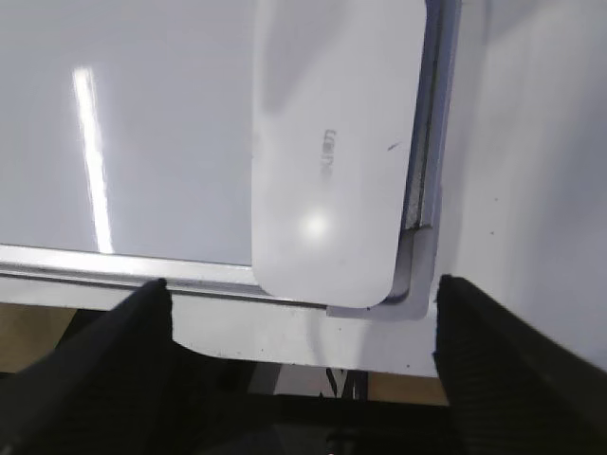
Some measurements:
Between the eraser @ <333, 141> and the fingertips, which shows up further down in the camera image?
the fingertips
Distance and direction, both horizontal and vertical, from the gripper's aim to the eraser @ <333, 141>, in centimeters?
right 1.3, then up 2.5
